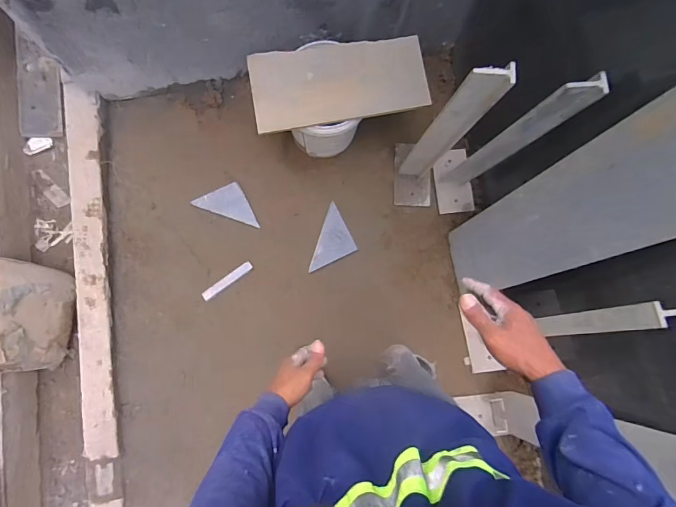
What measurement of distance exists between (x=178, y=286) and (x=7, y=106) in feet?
3.52

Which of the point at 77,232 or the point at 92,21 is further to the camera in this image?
the point at 77,232

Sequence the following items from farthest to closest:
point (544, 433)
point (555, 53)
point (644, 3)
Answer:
point (555, 53) > point (644, 3) > point (544, 433)

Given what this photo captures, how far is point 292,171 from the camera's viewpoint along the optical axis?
1506 mm

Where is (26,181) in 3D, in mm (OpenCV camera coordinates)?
(-1317, -303, 1539)

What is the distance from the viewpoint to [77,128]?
1398 millimetres

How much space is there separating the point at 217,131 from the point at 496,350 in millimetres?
1330

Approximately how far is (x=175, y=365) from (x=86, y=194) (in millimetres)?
721

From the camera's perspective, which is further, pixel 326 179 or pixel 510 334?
pixel 326 179

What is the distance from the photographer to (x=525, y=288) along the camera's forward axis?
5.351 feet

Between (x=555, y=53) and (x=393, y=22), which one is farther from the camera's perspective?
(x=393, y=22)

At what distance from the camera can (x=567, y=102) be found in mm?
940

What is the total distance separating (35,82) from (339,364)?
176.0 centimetres

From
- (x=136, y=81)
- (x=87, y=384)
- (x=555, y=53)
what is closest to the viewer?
(x=555, y=53)

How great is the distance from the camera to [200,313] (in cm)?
140.7

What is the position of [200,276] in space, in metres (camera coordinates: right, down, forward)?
(-0.518, 0.087, 1.425)

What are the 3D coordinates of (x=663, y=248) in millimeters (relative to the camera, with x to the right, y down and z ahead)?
(665, -10, 868)

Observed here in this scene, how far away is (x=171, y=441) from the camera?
135.1 centimetres

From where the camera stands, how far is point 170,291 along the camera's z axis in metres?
1.40

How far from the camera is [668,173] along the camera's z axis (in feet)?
2.63

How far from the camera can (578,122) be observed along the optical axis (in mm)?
1108

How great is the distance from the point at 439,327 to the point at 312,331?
46.4cm

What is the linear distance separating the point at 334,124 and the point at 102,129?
2.996 feet
